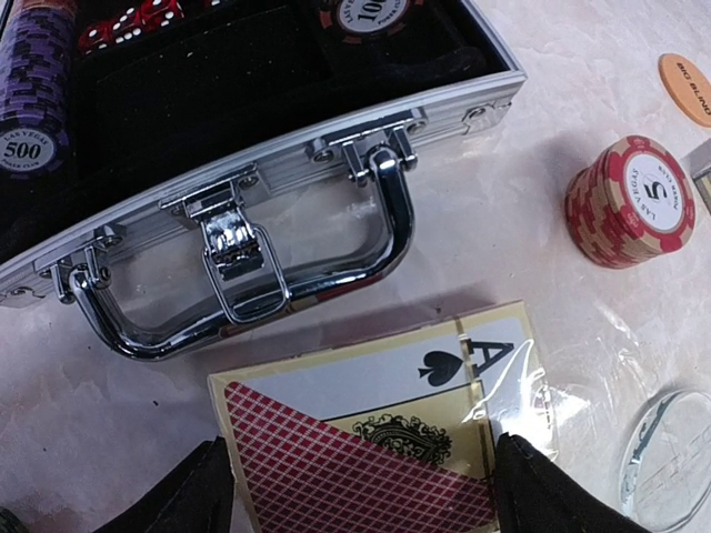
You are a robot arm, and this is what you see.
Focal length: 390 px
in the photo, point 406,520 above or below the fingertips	below
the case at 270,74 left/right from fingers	left by 33 millimetres
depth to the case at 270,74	134 millimetres
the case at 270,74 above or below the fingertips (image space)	above
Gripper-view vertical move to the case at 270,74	up
